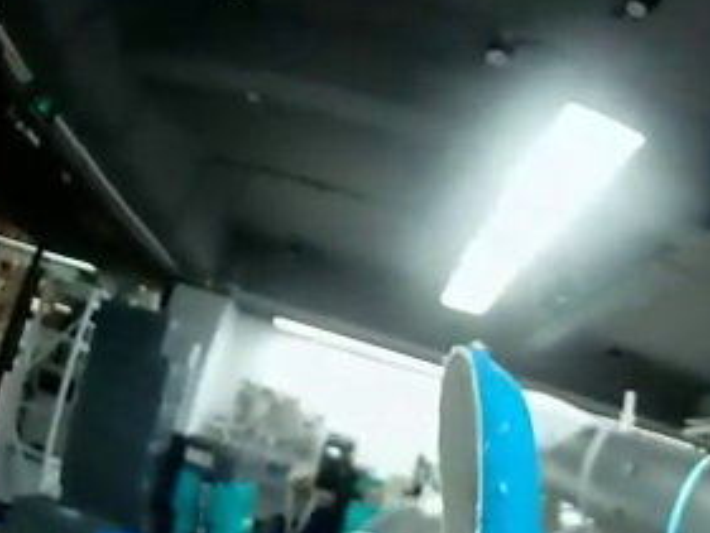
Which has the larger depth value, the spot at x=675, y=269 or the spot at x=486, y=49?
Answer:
the spot at x=675, y=269
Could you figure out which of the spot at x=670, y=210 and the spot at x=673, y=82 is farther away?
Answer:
the spot at x=670, y=210
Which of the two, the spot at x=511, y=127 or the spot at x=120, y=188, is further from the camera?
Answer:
the spot at x=120, y=188
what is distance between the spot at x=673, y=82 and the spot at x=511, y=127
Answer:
0.85 metres
